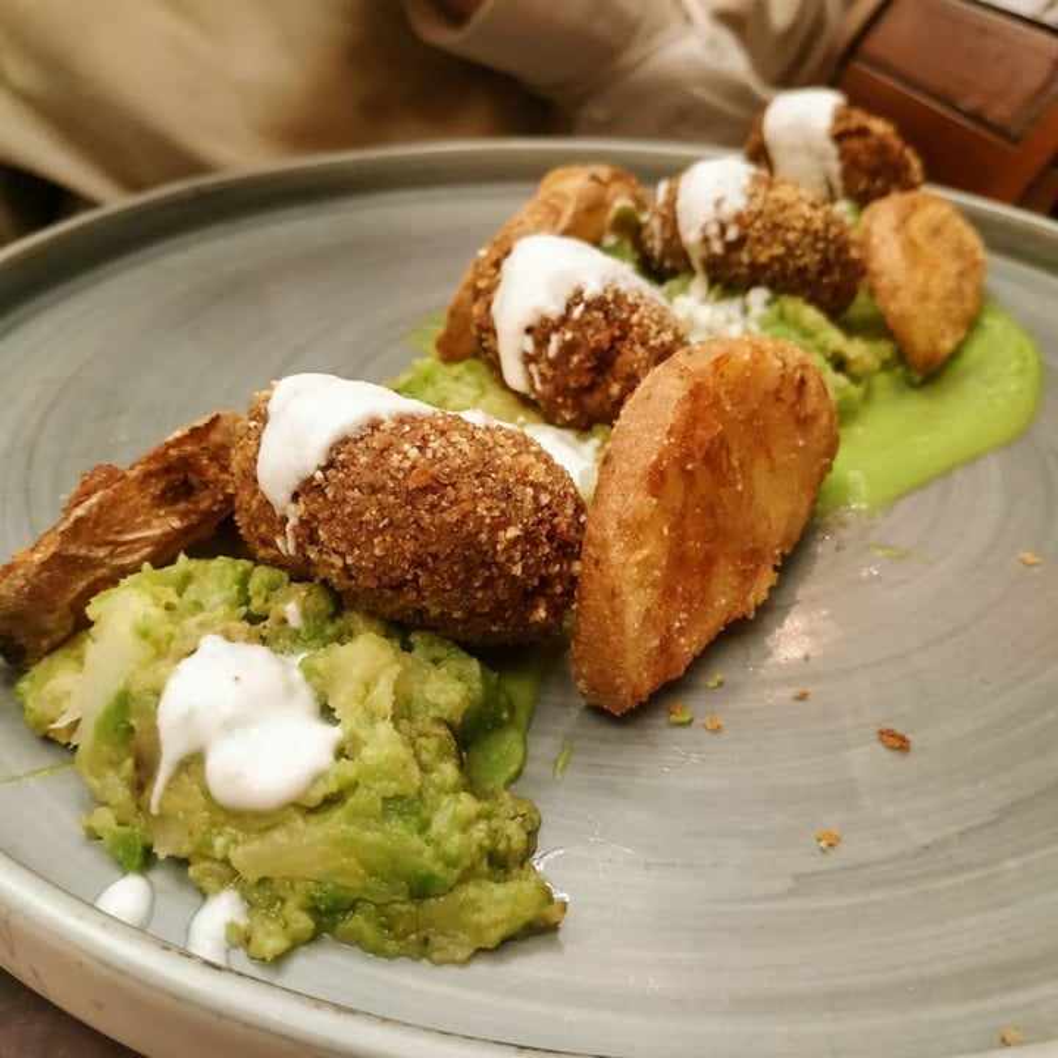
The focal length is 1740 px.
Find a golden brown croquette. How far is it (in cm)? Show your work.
Location: (428, 526)
Edge pixels: (237, 482), (578, 559)
Apparent size = sqrt((578 - 237)^2 + (559 - 482)^2) = 350 px
Physical size: about 5.5 cm
Depth = focal length * physical size / apparent size = 1740 * 5.5 / 350 = 27.3 cm
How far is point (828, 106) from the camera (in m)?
0.399
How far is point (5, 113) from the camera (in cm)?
43.3
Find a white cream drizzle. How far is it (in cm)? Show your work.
Location: (243, 725)
Edge pixels: (169, 676), (316, 775)
Apparent size = sqrt((316 - 169)^2 + (775 - 676)^2) = 177 px
Physical size: about 2.6 cm
Depth = focal length * physical size / apparent size = 1740 * 2.6 / 177 = 25.6 cm
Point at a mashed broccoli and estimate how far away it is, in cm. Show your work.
Location: (360, 814)
Edge pixels: (65, 647), (563, 907)
Apparent size = sqrt((563 - 65)^2 + (907 - 647)^2) = 562 px
Physical size: about 8.2 cm
Depth = focal length * physical size / apparent size = 1740 * 8.2 / 562 = 25.4 cm
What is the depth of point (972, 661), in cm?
29.2
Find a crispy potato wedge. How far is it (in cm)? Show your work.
Location: (697, 509)
Edge pixels: (597, 703), (782, 341)
Apparent size = sqrt((782 - 597)^2 + (703 - 341)^2) = 407 px
Physical size: about 6.8 cm
Depth = focal length * physical size / apparent size = 1740 * 6.8 / 407 = 29.1 cm
